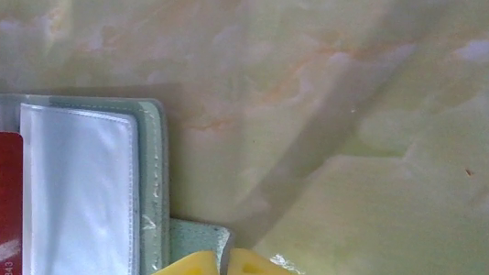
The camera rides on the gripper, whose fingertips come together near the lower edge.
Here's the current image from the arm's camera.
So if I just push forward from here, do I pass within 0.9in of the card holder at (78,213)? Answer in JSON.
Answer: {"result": false}
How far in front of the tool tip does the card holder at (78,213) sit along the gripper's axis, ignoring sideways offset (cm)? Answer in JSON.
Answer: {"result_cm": 4.1}
